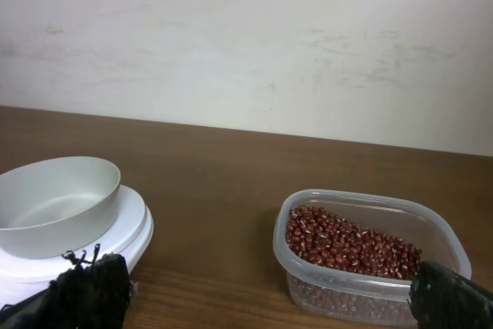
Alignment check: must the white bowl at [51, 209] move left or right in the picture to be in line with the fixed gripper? right
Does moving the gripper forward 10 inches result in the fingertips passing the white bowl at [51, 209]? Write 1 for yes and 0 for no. 1
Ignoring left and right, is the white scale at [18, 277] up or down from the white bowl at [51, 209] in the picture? down
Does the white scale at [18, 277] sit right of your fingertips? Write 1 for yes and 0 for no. 0
